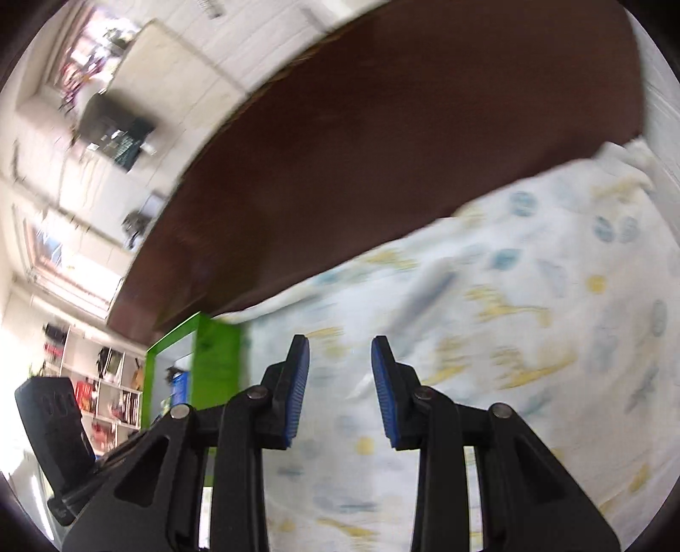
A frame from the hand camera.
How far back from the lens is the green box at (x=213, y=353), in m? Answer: 0.260 m
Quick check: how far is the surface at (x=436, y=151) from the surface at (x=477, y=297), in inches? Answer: 3.9 in
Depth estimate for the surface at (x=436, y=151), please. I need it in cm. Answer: 14.7 cm
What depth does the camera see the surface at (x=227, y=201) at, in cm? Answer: 17.7 cm
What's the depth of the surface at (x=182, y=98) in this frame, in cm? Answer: 46.4 cm
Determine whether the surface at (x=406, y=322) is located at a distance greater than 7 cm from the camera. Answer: yes
